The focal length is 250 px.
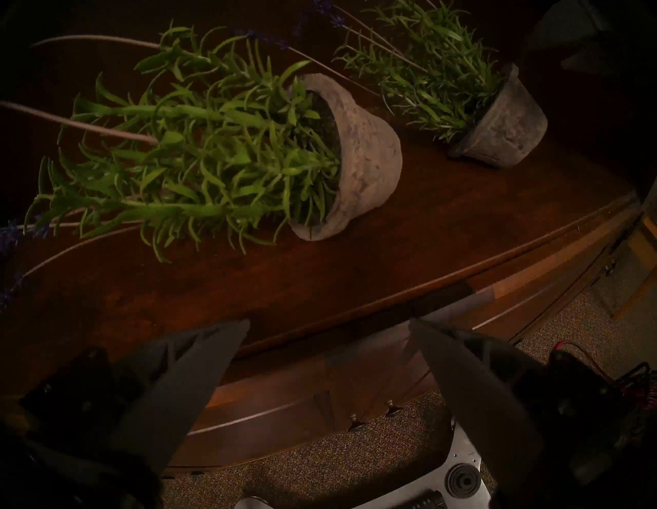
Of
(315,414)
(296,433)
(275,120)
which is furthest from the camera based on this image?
(296,433)

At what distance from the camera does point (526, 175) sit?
0.225m

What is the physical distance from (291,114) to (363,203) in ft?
0.202

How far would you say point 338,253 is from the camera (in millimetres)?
167

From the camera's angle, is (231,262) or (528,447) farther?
(231,262)

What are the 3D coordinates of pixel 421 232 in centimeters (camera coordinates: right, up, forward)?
(6.8, 1.7, 17.7)

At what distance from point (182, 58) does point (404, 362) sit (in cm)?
23.4

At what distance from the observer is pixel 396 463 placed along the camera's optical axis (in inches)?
25.29

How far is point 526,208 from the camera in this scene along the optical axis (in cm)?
19.2

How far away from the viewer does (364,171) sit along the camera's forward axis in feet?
0.399

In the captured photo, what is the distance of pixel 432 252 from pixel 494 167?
0.480 feet

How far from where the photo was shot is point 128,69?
20.9 centimetres

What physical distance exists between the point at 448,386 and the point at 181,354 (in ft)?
0.298

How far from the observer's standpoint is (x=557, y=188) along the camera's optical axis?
21.2 cm

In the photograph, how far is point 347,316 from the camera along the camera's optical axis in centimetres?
14.2

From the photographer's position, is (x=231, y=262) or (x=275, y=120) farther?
(x=231, y=262)

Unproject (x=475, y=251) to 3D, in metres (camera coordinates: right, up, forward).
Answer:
(0.102, 0.003, 0.165)

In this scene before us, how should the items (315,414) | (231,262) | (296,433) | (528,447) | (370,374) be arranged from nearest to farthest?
(528,447)
(231,262)
(370,374)
(315,414)
(296,433)

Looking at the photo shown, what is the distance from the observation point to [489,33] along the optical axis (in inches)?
11.66

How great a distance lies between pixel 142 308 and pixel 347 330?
13.0 cm

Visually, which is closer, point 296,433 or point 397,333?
point 397,333

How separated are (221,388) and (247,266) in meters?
0.074

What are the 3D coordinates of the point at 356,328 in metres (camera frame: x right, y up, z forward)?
(0.017, -0.042, 0.142)
